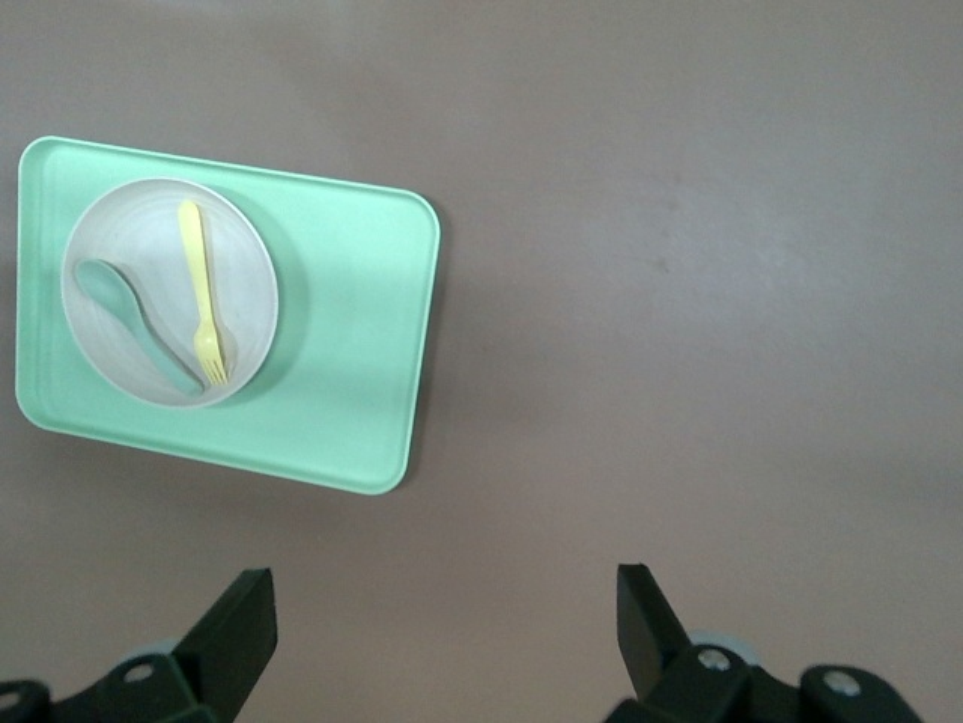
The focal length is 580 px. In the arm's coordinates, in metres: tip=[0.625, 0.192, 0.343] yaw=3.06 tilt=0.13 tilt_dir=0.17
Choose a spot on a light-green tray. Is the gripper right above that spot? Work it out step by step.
Light-green tray: pixel (325, 413)
Going straight down, the gripper lands at: (520, 374)
Gap right in the picture: about -0.174 m
Gap up in the picture: about -0.036 m
Picture right, in the arm's axes = (cos(yaw), sin(yaw)) = (cos(3.06), sin(3.06)) = (-0.997, 0.082)
Picture up, in the arm's axes = (-sin(yaw), cos(yaw)) = (-0.082, -0.997)
Move = gap right * picture right + gap up * picture up = -0.174 * (-0.997, 0.082) + (-0.036) * (-0.082, -0.997) = (0.176, 0.022) m
Target = tip + move = (0.625, 0.192) + (0.176, 0.022) = (0.801, 0.214) m
Distance to move = sqrt(0.176^2 + 0.022^2) = 0.177 m
Lined up (within 0.02 m)? 0.177 >= 0.02, so no
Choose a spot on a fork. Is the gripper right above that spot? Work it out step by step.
Fork: pixel (208, 353)
Going straight down, the gripper lands at: (520, 374)
Gap right in the picture: about -0.276 m
Gap up in the picture: about 0.018 m
Picture right, in the arm's axes = (cos(yaw), sin(yaw)) = (cos(3.06), sin(3.06)) = (-0.997, 0.082)
Picture up, in the arm's axes = (-sin(yaw), cos(yaw)) = (-0.082, -0.997)
Move = gap right * picture right + gap up * picture up = -0.276 * (-0.997, 0.082) + 0.018 * (-0.082, -0.997) = (0.274, -0.041) m
Target = tip + move = (0.625, 0.192) + (0.274, -0.041) = (0.899, 0.151) m
Distance to move = sqrt(0.274^2 + (-0.041)^2) = 0.277 m
Lined up (within 0.02 m)? 0.277 >= 0.02, so no
